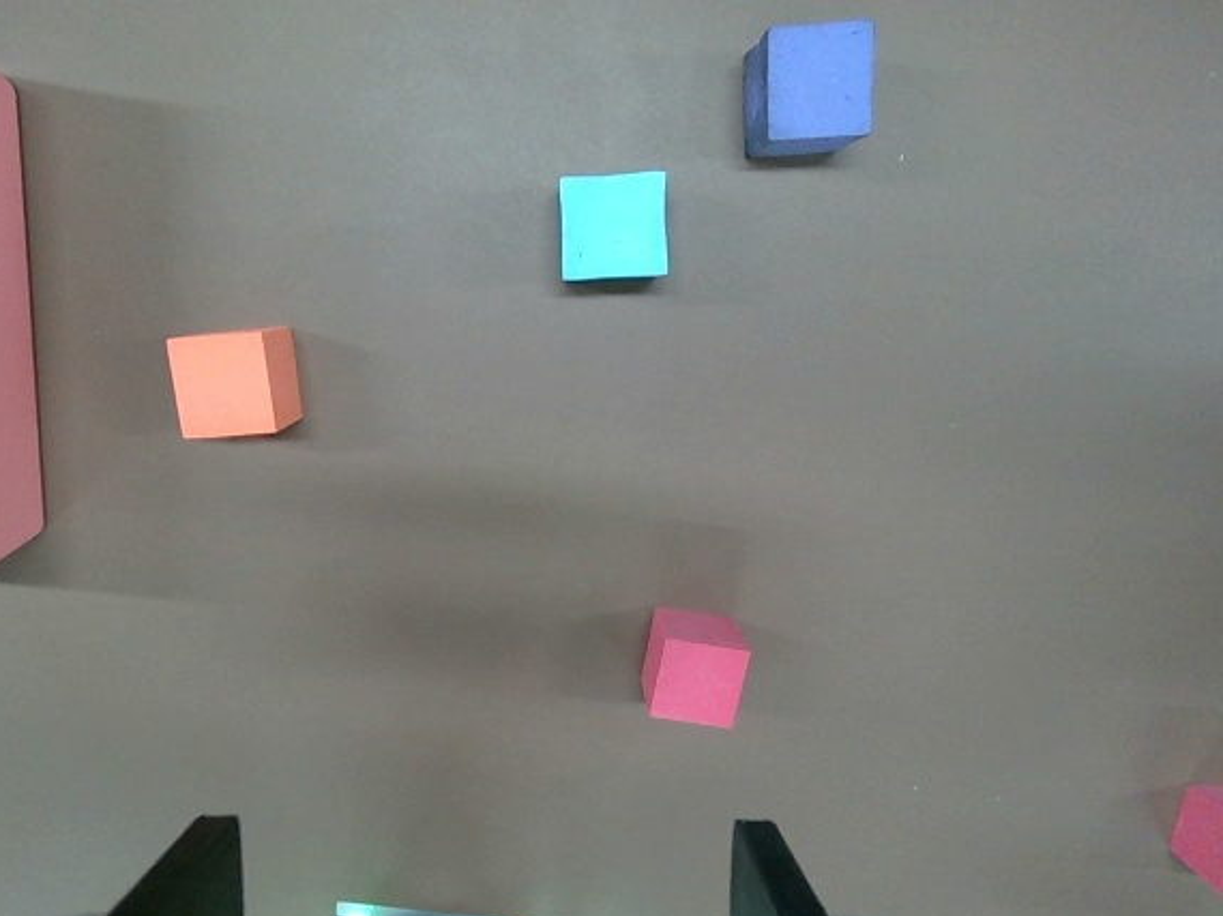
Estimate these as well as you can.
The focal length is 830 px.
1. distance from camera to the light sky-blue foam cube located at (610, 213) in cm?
Around 48.1 cm.
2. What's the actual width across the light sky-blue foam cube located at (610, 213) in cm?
Around 6.0 cm.
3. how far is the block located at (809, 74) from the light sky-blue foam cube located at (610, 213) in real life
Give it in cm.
Around 13.2 cm.
